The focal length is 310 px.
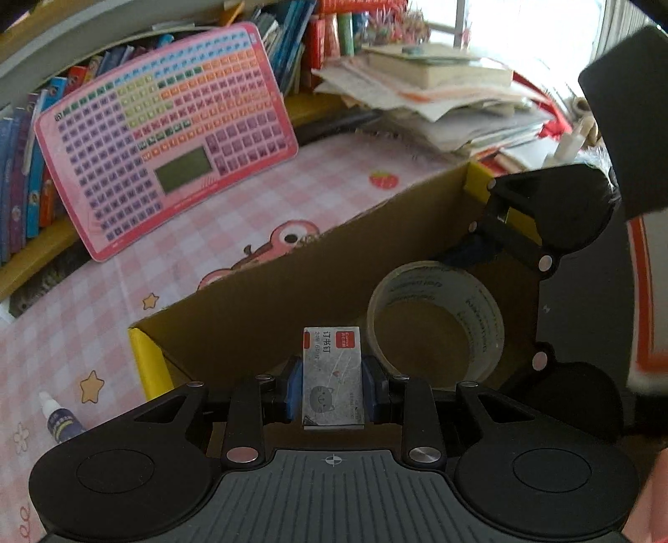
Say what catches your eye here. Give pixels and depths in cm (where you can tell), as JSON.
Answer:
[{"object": "pink keypad board", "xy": [167, 138], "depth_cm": 31.5}, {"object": "small dropper bottle", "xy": [59, 420]}, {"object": "open cardboard box", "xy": [267, 288], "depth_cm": 16.7}, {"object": "small grey staple box", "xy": [333, 378], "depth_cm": 13.2}, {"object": "pink checked bench", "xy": [125, 293], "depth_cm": 29.2}]

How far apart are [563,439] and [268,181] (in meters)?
0.407

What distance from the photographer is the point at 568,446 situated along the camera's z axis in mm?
51

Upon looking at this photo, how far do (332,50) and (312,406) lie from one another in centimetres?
59.6

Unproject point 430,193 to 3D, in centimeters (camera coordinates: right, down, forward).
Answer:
(6.3, -6.3, 19.4)

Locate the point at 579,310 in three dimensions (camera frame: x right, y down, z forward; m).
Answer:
(0.094, 0.008, 0.093)

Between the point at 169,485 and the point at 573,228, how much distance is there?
6.32 inches

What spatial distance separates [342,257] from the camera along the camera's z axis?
186 millimetres

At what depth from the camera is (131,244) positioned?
13.23 inches

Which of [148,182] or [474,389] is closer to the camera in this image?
[474,389]

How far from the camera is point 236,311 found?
164 mm

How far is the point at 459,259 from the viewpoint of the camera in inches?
7.56

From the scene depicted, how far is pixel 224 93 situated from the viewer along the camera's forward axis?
0.330m

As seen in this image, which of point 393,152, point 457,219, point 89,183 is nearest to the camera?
point 457,219

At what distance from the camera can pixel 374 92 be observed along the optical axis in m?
0.356

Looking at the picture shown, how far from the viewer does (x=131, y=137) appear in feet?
0.945

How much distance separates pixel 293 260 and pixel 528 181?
0.133 meters
